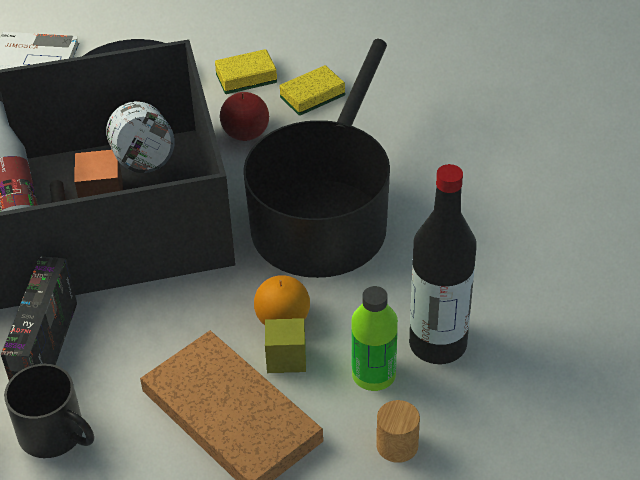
### I need to know if the box seen at (41, 317) is closer than 0.72 m to the camera. True or false?
False

### I need to know if the cylinder seen at (398, 431) is closer than 2 m to the camera. True or false?
True

### I need to know if the bottle seen at (442, 275) is closer than 3.1 m to the camera. True or false?
True

### I need to know if the point at (182, 307) is closer than 3 m to the camera. True or false?
True

### I need to know if the point at (277, 252) is closer than 0.83 m to the camera. True or false?
False

### I need to know if the point at (542, 142) is closer than 4.4 m to the camera. True or false?
True

### Of the point at (219, 169) and the point at (82, 135), which is a longer way from the camera?
The point at (82, 135)

### Which is closer to the camera if you compare the point at (324, 94) and the point at (235, 356)?
The point at (235, 356)

